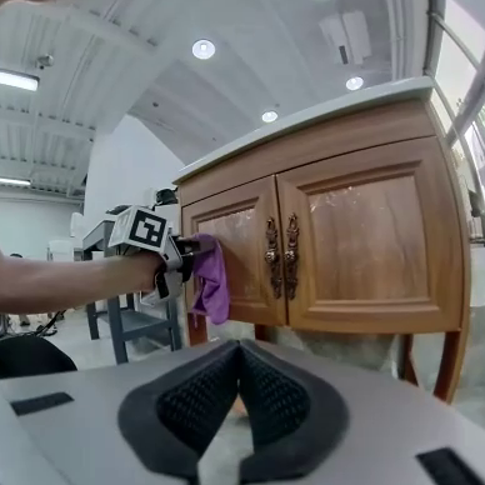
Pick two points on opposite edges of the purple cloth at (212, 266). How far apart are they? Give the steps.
Physical size ≈ 18.3 cm
Edges: (210, 319), (214, 238)
Size in the image = √((214 − 210)² + (319 − 238)²) = 81 px
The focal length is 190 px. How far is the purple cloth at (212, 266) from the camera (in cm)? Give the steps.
Depth = focal length × physical size / size in the image = 190 × 18.3 / 81 = 42.9 cm
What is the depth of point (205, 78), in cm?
449.4
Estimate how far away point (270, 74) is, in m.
4.460
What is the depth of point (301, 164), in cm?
30.7
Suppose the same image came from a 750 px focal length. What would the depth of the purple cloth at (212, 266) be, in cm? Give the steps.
Depth = focal length × physical size / size in the image = 750 × 18.3 / 81 = 169.4 cm
